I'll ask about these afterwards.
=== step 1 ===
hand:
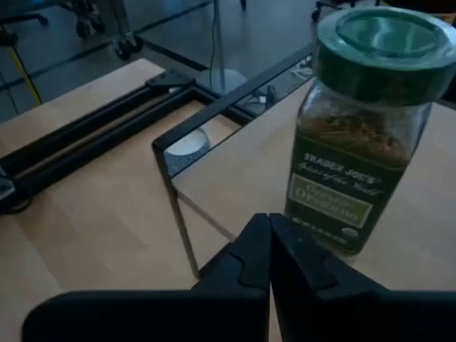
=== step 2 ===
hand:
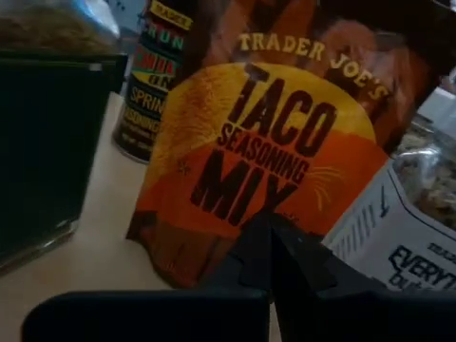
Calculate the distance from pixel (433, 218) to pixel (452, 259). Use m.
My estimate is 0.013 m.
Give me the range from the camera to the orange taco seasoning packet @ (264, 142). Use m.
The orange taco seasoning packet @ (264, 142) sits about 0.094 m away.
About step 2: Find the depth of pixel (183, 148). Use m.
Somewhere near 0.101 m.
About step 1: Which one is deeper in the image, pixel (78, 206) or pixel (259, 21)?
That would be pixel (259, 21).
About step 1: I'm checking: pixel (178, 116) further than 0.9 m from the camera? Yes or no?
no
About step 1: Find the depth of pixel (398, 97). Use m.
The depth is 0.090 m.
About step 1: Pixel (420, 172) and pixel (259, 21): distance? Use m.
Straight line: 2.565 m.
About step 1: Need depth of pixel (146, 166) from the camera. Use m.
It's about 0.416 m away.
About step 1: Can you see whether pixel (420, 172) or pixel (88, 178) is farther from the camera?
It's pixel (88, 178).
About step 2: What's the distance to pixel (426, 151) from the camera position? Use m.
Roughly 0.099 m.
